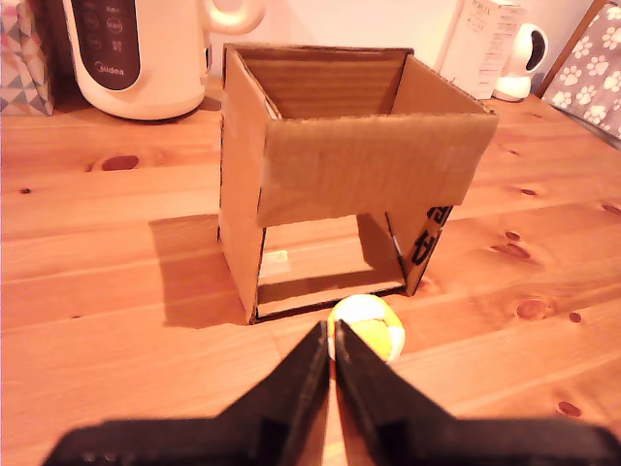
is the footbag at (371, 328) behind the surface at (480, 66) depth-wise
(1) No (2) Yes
(1) No
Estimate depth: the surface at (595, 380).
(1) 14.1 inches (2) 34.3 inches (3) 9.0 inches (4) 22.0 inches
(1) 14.1 inches
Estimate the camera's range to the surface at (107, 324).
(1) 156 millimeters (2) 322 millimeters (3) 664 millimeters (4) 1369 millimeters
(2) 322 millimeters
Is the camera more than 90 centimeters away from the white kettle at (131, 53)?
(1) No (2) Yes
(1) No
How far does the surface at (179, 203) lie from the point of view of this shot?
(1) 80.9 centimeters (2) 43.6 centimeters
(2) 43.6 centimeters
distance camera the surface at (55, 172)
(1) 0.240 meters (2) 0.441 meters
(2) 0.441 meters
